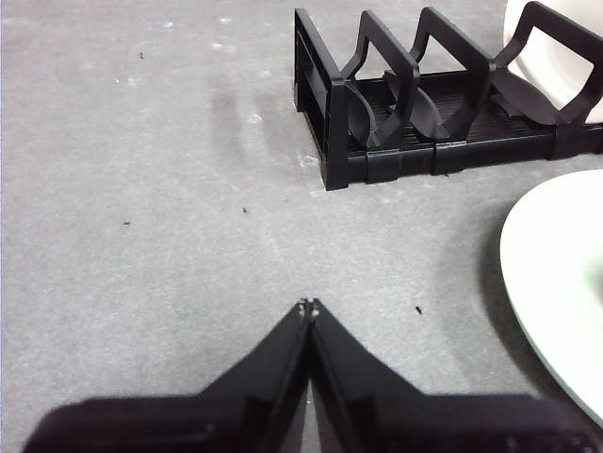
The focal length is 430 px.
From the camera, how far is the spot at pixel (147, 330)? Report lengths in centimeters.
Its depth is about 21.5 centimeters.

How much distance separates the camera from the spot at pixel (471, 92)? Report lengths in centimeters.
28.7 centimeters, roughly.

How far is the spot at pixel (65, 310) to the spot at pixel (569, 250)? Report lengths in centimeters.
Best guess: 28.0 centimeters.

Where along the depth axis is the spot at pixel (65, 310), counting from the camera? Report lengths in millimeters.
Close to 223 millimeters.

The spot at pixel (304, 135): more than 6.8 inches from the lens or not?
yes

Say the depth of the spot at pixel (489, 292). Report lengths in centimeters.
23.7 centimeters from the camera.

